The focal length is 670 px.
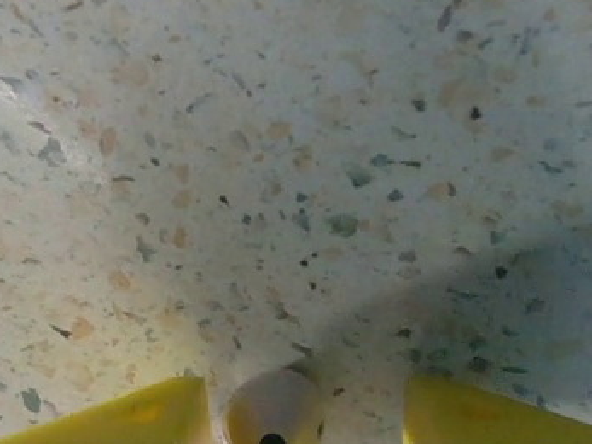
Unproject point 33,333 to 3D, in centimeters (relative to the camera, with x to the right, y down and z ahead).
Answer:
(-3.8, 1.6, 9.8)

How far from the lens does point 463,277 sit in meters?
0.086

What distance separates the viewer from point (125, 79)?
7.4 cm

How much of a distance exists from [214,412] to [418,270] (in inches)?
1.56

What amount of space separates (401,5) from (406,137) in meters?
0.015

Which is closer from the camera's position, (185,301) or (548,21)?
(548,21)

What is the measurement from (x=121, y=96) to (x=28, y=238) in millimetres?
26

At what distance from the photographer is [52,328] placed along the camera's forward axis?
0.097 meters

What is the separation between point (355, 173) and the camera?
7.9 cm

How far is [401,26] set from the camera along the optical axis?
6.9cm

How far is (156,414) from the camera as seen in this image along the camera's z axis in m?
0.079

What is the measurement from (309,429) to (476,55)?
52mm

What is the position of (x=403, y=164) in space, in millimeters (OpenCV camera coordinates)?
(12, -7, 77)

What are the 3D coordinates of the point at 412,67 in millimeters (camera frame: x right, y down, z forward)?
(13, -17, 71)

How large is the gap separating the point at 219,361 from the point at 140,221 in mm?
25

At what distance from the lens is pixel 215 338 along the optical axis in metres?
0.095

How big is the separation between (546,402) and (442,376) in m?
0.015

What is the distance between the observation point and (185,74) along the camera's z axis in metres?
0.074

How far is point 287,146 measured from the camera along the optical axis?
0.077 metres

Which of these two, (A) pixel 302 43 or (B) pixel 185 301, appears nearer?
(A) pixel 302 43
